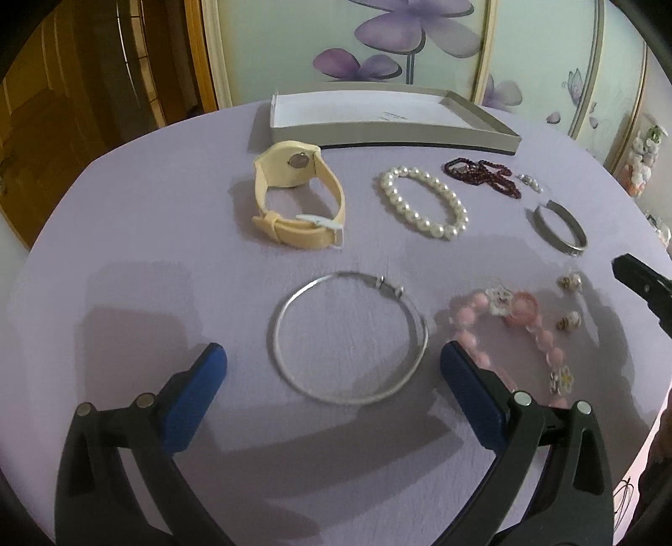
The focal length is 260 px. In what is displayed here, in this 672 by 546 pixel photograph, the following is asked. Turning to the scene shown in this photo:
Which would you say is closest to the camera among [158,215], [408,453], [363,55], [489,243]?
[408,453]

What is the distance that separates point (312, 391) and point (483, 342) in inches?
3.50

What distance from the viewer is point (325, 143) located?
219 millimetres

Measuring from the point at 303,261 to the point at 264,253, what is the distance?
0.025 metres

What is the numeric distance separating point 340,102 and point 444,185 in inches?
9.24

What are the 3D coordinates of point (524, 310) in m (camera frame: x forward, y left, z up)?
(0.115, -0.106, -0.020)

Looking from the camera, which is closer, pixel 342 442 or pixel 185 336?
pixel 342 442

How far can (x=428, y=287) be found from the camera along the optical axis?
0.445ft

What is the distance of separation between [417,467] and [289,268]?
0.400ft

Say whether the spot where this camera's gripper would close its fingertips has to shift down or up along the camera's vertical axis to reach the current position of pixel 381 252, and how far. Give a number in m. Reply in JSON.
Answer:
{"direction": "up", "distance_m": 0.048}

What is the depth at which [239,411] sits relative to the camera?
9.8cm

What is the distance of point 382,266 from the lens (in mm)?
145

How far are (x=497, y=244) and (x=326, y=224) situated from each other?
121 mm

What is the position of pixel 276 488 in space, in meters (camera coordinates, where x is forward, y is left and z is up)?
(0.078, 0.025, -0.090)

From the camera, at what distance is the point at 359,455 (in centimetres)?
8.8

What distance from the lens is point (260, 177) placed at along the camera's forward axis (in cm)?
16.0

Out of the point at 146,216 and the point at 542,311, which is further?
the point at 146,216

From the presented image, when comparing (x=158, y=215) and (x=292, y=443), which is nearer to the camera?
(x=292, y=443)

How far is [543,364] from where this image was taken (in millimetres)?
103

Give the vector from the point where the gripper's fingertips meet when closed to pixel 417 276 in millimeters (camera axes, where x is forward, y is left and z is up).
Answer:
(10, -46, 33)

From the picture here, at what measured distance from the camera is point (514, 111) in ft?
2.373

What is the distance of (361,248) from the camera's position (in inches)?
5.99

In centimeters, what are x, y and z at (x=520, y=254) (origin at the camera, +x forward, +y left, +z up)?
(15.1, -13.4, 1.4)

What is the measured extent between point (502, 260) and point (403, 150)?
0.145 m

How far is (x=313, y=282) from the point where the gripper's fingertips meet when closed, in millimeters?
33

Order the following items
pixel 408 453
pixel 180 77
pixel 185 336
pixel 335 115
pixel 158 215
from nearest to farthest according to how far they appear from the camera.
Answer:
pixel 408 453 < pixel 185 336 < pixel 158 215 < pixel 335 115 < pixel 180 77

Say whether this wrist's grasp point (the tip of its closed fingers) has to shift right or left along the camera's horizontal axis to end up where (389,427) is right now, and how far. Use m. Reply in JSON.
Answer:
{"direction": "right", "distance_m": 0.023}
